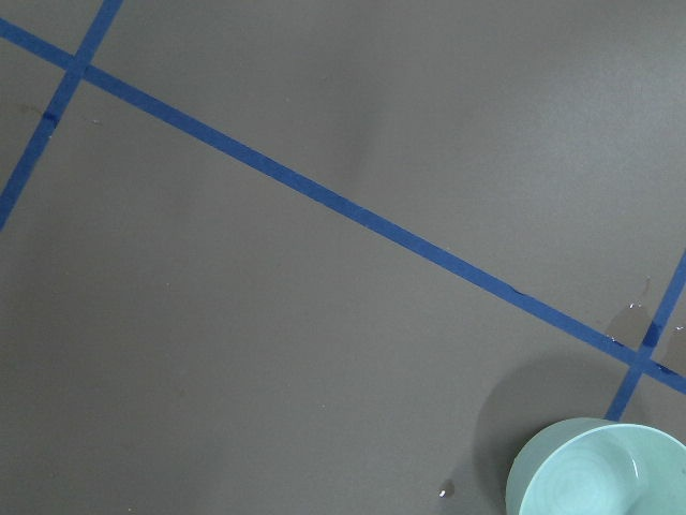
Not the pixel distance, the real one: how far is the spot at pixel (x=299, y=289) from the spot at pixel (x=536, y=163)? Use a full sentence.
From the spot at pixel (x=299, y=289) to the spot at pixel (x=536, y=163) it is 6.8 inches.
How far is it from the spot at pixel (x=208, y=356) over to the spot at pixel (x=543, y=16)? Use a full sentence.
The estimated distance from the spot at pixel (x=543, y=16) to the spot at pixel (x=208, y=356) is 12.0 inches.
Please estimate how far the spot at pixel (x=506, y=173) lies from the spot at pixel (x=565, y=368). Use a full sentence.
The actual distance between the spot at pixel (x=506, y=173) and the spot at pixel (x=565, y=368) is close to 5.2 inches.
